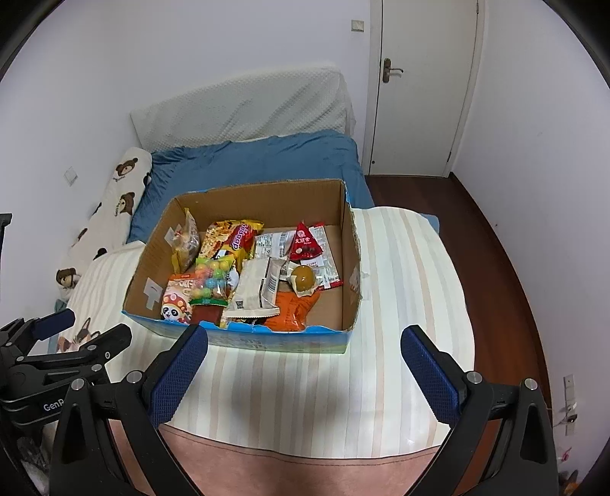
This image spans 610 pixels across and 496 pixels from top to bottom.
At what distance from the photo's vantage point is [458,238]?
1.334 meters

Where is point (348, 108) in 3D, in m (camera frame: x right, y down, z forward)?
(0.237, -0.896, 1.165)

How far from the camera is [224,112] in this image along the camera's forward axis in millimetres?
1094

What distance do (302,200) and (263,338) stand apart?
267mm

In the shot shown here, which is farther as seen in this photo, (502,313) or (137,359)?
(502,313)

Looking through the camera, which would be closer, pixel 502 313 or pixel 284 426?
pixel 284 426

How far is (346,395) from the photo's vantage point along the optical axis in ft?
0.967

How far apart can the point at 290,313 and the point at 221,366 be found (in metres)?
0.143

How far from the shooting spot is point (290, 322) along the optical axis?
326mm

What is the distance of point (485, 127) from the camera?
105.7 centimetres

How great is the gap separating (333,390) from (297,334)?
0.428 ft

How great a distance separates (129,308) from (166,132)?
135.6 cm

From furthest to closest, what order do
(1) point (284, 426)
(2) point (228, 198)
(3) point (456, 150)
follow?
(3) point (456, 150)
(2) point (228, 198)
(1) point (284, 426)

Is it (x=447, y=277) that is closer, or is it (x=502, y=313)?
(x=447, y=277)

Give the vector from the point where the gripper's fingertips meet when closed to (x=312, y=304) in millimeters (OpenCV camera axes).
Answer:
(6, 34, 238)

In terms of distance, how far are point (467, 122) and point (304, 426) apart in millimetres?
1980

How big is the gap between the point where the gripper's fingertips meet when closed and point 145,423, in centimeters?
10.0

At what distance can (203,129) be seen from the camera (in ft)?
3.781

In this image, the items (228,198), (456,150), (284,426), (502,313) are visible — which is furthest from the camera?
(456,150)

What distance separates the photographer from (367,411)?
10.96 inches

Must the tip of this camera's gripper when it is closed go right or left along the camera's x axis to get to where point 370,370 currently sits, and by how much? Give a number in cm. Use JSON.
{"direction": "right", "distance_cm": 9.1}

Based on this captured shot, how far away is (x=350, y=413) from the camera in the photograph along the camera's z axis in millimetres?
280

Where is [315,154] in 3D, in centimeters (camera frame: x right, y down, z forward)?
(3.7, -52.5, 109.3)

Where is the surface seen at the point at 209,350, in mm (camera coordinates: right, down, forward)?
(-159, 146, 337)

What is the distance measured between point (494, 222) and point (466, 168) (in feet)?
1.595

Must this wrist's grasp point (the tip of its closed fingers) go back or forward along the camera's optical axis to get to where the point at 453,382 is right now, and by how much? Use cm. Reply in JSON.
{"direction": "back", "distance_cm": 6.7}

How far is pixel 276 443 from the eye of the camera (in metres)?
0.262
